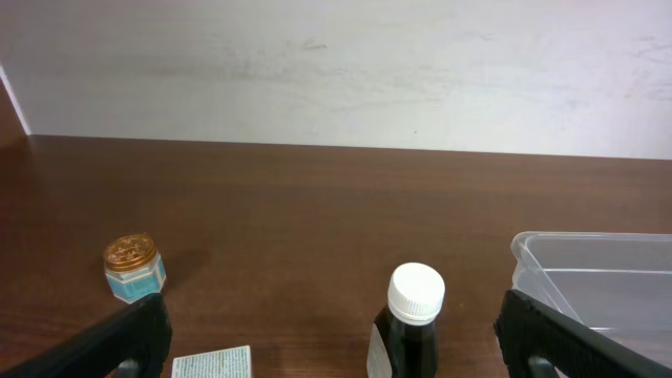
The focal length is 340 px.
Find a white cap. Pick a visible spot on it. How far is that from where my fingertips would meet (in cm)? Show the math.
Where the fingertips would meet: at (333, 310), depth ≈ 9.5 cm
White cap: at (416, 290), depth ≈ 18.3 cm
Ahead = object depth - fingertip depth = 18.3 - 9.5 = 8.8 cm
Right of the fingertips ≈ 4.3 cm
Down from the fingertips ≈ 2.0 cm
Straight-line distance = √(ahead² + right² + down²) = √(8.8² + 4.3² + 2.0²) = 10.0 cm
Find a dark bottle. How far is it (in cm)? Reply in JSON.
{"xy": [402, 345], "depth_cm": 19.2}
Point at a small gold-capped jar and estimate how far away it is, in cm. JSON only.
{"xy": [133, 264], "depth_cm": 28.0}
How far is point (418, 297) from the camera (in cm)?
18.0
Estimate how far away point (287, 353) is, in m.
0.27
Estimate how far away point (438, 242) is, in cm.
39.9
